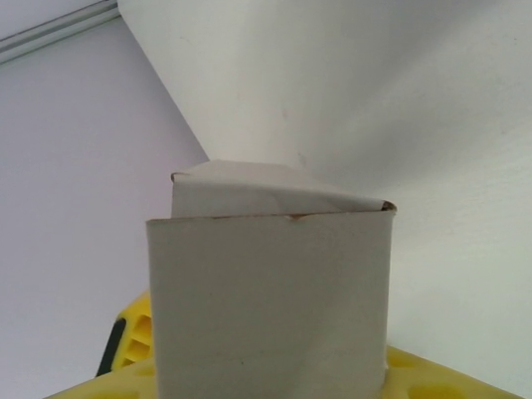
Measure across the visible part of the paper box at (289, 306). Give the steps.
Real size ≈ 3.9 cm
Opposite edges: (152, 306), (386, 306)
Size in pixels = 386 − 152 = 234 px
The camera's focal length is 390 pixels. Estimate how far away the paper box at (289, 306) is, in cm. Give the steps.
Depth = focal length × real size / size in pixels = 390 × 3.9 / 234 = 6.5 cm
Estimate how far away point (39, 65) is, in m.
0.686
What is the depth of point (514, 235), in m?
0.234
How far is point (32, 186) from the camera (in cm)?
65.9
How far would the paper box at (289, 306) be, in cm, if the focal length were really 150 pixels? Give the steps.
Depth = focal length × real size / size in pixels = 150 × 3.9 / 234 = 2.5 cm
